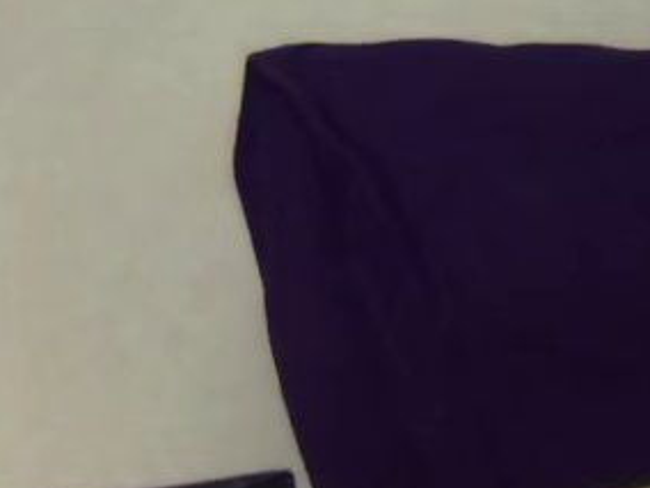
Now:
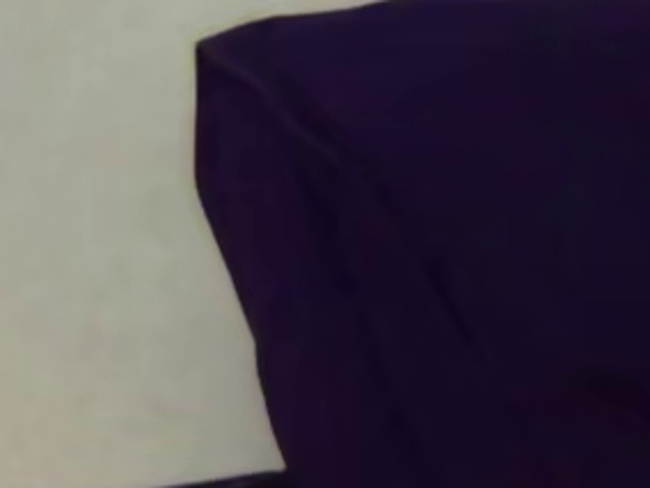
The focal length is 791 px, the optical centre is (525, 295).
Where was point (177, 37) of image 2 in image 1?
[232, 48]
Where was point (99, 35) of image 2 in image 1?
[165, 38]
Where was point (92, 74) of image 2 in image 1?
[156, 69]
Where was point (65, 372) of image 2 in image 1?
[104, 302]
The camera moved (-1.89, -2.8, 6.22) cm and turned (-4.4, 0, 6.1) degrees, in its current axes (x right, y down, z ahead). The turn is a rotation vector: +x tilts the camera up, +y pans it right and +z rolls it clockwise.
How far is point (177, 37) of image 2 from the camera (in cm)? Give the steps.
Match in image 1: (232, 48)
Lens distortion: too large to triangulate
Depth by eye ≈ 26.8 cm
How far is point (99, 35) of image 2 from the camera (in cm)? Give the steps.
Match in image 1: (165, 38)
Lens distortion: too large to triangulate
Depth by eye ≈ 27.2 cm
